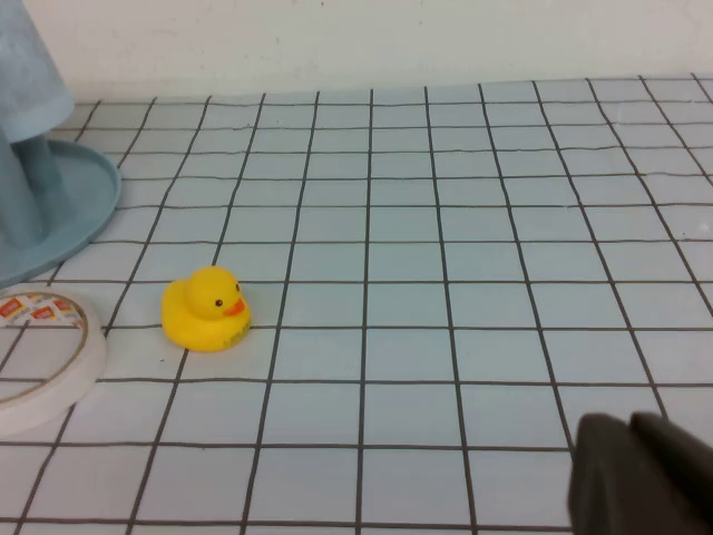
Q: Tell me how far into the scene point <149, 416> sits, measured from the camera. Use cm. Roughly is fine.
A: Roughly 35 centimetres.
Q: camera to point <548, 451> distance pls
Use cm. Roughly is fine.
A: That's 33 centimetres.
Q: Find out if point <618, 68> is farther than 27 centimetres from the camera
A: Yep
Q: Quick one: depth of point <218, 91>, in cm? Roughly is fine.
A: It's about 62 centimetres away.
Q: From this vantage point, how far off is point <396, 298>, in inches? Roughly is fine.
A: The depth is 16 inches.
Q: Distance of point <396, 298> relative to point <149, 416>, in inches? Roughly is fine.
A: ~6 inches
